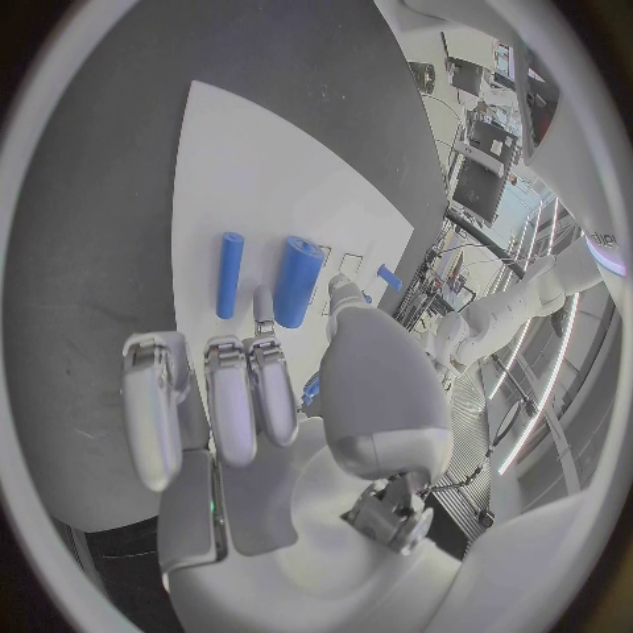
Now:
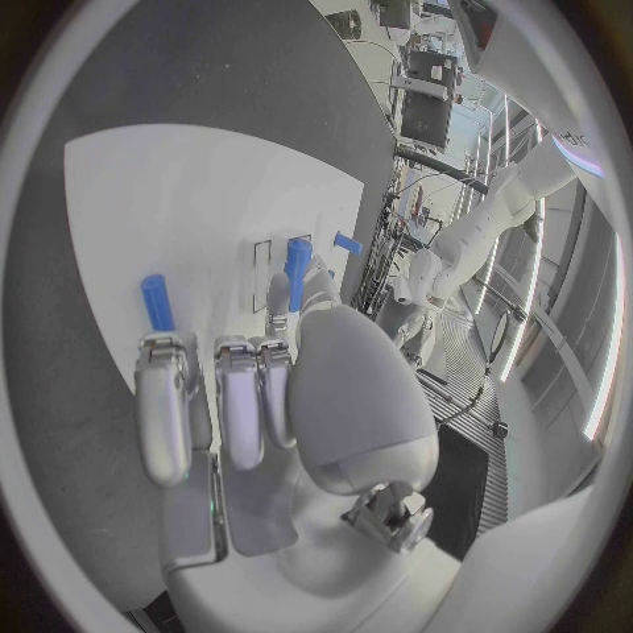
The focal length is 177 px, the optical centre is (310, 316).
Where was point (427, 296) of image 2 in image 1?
[450, 357]
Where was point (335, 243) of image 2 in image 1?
[378, 273]
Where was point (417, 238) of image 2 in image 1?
[449, 302]
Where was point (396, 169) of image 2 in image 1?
[443, 229]
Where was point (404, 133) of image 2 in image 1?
[456, 198]
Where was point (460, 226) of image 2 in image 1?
[493, 301]
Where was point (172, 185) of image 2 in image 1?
[277, 161]
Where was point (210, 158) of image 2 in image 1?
[308, 156]
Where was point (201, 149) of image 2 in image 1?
[304, 146]
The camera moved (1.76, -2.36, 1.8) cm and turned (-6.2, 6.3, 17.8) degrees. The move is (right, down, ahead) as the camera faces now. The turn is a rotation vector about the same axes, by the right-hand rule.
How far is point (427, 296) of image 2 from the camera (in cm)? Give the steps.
In image 1: (450, 357)
Lens distortion: too large to triangulate
Estimated depth ≈ 34.6 cm
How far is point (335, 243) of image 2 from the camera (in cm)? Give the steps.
In image 1: (378, 273)
Lens distortion: too large to triangulate
Estimated depth ≈ 26.5 cm
